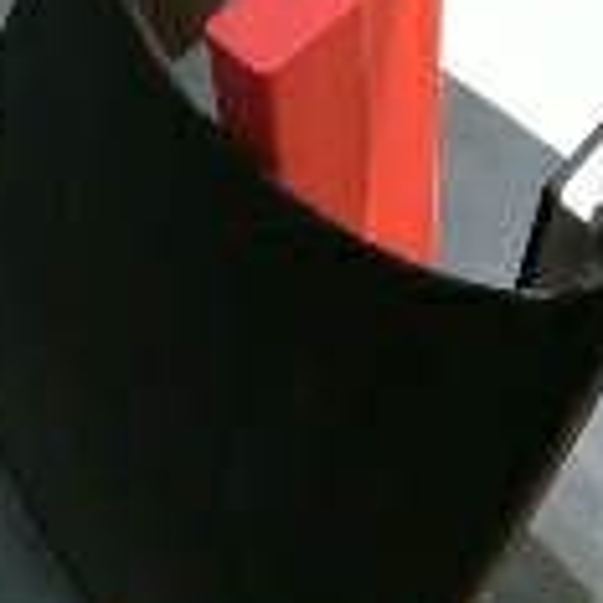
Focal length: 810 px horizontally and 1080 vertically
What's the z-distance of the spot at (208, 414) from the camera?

approximately 4.7 inches

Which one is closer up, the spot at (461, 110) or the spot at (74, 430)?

the spot at (74, 430)

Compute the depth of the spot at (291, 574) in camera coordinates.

approximately 4.3 inches

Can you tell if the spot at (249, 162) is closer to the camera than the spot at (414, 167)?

yes

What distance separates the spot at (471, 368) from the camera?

approximately 4.0 inches

